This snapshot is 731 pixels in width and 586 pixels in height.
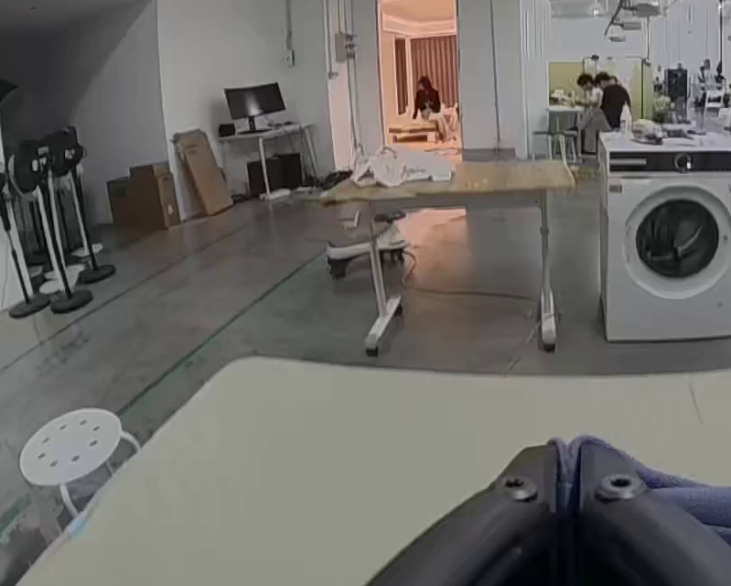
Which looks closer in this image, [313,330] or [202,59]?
[313,330]

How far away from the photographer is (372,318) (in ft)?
8.978

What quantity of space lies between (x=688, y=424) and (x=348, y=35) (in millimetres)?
7074

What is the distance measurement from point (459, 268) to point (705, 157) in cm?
179.6

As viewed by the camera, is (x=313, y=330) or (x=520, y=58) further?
(x=520, y=58)

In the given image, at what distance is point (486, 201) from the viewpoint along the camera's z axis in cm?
197.9

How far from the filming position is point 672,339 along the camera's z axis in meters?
1.920

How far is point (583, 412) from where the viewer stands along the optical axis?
0.837 m

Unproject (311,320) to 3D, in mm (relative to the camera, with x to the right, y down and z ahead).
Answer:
(-292, 149, 2819)

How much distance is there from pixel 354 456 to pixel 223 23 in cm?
619.1

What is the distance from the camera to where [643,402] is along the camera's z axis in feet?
2.666

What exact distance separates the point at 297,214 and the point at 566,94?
14.963 ft

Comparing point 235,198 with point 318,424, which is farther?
point 235,198

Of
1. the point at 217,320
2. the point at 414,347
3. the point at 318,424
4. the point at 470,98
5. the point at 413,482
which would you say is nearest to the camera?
the point at 413,482

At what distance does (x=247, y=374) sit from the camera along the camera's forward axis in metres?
1.152

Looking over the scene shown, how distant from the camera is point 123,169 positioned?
222.40 inches

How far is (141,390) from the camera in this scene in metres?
2.365

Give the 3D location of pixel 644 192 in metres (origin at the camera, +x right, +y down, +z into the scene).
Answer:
(1.051, -0.380, 1.744)

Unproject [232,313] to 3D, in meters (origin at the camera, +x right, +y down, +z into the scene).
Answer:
(-0.789, 0.130, 3.077)

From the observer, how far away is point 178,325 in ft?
9.883

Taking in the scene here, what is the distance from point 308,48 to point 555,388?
648.3 centimetres

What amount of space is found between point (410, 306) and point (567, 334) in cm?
89.5

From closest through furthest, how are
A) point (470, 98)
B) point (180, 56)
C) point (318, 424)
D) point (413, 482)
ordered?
point (413, 482)
point (318, 424)
point (180, 56)
point (470, 98)
